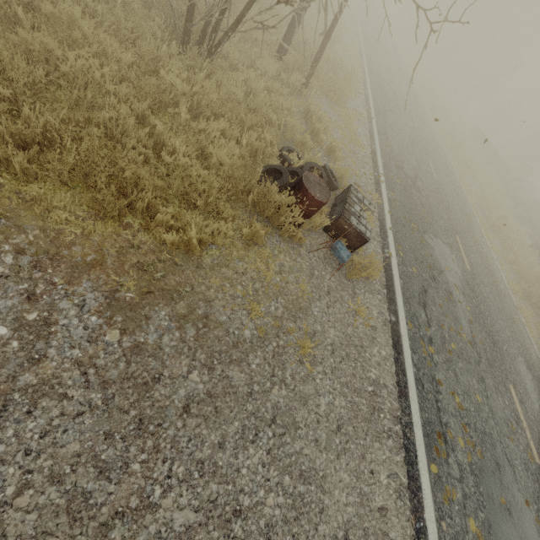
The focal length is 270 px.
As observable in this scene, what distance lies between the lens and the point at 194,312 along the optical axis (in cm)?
318

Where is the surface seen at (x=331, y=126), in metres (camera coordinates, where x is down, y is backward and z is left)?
(-4.12, -7.73, -1.75)

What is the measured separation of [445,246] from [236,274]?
7.29m

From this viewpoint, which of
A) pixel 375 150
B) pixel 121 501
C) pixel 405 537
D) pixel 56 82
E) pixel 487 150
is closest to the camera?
pixel 121 501

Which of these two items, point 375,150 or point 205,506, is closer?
point 205,506

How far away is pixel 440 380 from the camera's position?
4844mm

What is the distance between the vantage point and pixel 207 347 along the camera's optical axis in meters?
3.04

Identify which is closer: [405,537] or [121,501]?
[121,501]

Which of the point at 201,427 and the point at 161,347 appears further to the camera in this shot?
the point at 161,347

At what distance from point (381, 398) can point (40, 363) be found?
167 inches

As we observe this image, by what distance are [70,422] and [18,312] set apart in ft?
3.50

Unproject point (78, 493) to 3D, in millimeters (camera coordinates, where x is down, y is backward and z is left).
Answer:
(1719, -2080, 1472)

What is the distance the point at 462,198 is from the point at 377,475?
1372 cm

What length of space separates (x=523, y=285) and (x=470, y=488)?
37.4 ft

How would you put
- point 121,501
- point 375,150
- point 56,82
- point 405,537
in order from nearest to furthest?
point 121,501, point 405,537, point 56,82, point 375,150

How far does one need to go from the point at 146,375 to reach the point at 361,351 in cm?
321

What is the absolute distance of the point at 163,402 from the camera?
259cm

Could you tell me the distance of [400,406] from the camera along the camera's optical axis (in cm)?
420

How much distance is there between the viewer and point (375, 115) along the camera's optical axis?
437 inches

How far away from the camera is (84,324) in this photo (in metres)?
2.62

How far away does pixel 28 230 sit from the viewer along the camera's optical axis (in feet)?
8.91

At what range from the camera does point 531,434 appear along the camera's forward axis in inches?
225

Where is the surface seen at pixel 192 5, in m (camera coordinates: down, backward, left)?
(-4.66, -4.76, 1.36)
